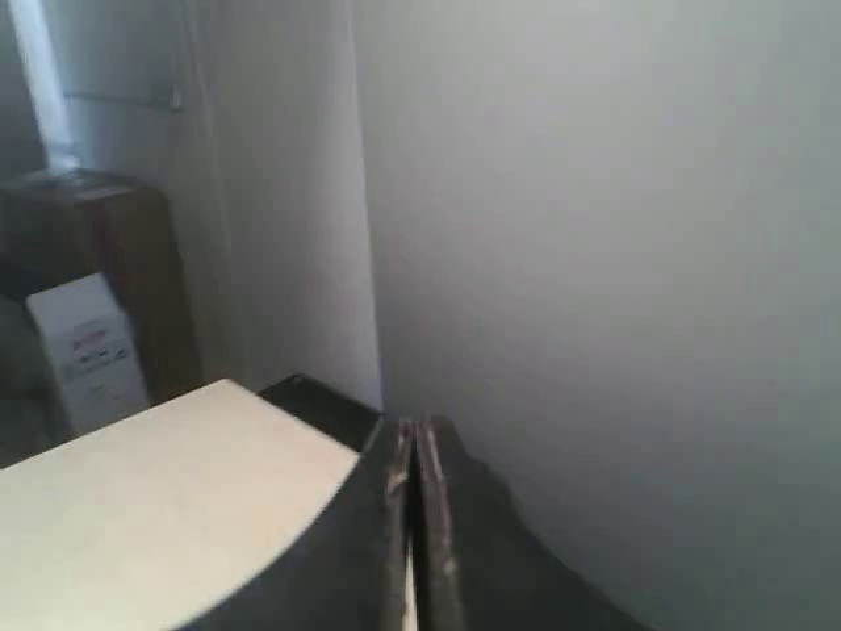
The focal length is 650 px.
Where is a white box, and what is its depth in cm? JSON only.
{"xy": [86, 347], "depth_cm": 115.1}
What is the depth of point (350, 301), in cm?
87.7
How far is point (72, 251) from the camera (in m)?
1.172
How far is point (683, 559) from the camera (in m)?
0.619
